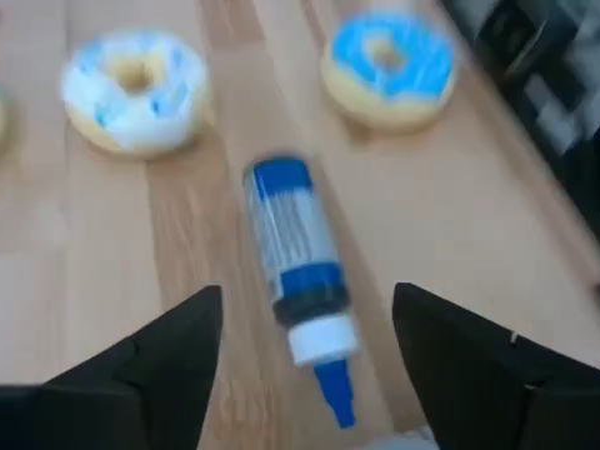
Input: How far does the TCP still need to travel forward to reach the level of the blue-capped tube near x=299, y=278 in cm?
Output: 5.5
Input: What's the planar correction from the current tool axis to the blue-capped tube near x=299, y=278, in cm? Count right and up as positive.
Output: (-0.1, -2.1)
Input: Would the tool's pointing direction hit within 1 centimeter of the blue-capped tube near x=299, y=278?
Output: No.
